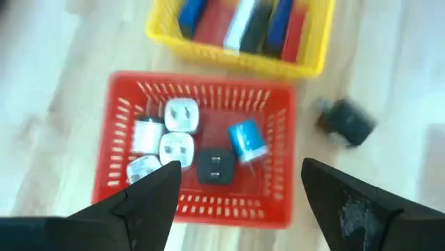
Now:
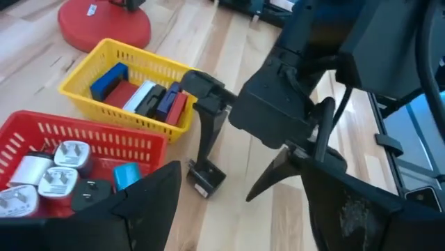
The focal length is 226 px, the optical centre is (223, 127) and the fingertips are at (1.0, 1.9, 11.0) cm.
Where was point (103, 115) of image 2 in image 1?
[202, 57]
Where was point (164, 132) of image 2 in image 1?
[284, 73]
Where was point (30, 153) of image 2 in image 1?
[139, 116]
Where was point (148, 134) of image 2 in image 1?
[266, 84]
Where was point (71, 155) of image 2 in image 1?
[181, 118]
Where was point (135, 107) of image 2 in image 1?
[238, 40]
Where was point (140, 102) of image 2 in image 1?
[244, 32]
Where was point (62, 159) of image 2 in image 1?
[174, 123]
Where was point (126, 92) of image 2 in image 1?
[219, 13]
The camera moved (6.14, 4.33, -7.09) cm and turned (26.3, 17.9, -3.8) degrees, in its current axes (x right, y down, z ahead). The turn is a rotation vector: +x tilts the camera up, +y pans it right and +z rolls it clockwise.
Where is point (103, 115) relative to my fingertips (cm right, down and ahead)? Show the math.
Match in image 1: (202, 57)
Lens distortion: small
With the camera's turn undone = (202, 57) rotated by (-26.3, -17.9, 3.8) degrees = (129, 159)
Parallax in y = 159 - 115 = 44 px
Pixels from centre = 159 - 127 = 32 px
Depth = (focal length × move down - pixels from centre × move ahead) / parallax = (226 × 4.33 - 32 × (-7.09)) / 44 = (978.58 - (-226.88)) / 44 = 1205.46 / 44 = 27.4 cm
Right of the camera ≈ -14.7 cm
Down from the camera ≈ -1.5 cm
Offset = (right, down, depth) - fingertips = (-14.7, -1.5, 27.4) - (1.0, 1.9, 11.0) = (-15.7, -3.4, 16.4) cm
Would the fingertips close on that exact spot? no
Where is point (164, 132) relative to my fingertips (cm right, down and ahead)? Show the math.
Match in image 1: (284, 73)
Lens distortion: small
With the camera's turn undone = (284, 73) rotated by (-26.3, -17.9, 3.8) degrees = (211, 181)
Parallax in y = 181 - 132 = 49 px
Pixels from centre = 181 - 127 = 54 px
Depth = (focal length × move down - pixels from centre × move ahead) / parallax = (226 × 4.33 - 54 × (-7.09)) / 49 = (978.58 - (-382.86)) / 49 = 1361.44 / 49 = 27.8 cm
Right of the camera = (x - centre x) × depth / focal length = (164 - 223) × 27.8 / 226 = -7.3 cm
Down from the camera = (y - centre y) × depth / focal length = (132 - 127) × 27.8 / 226 = 0.6 cm
Offset = (right, down, depth) - fingertips = (-7.3, 0.6, 27.8) - (1.0, 1.9, 11.0) = (-8.3, -1.3, 16.8) cm
Would the fingertips close on that exact spot? no
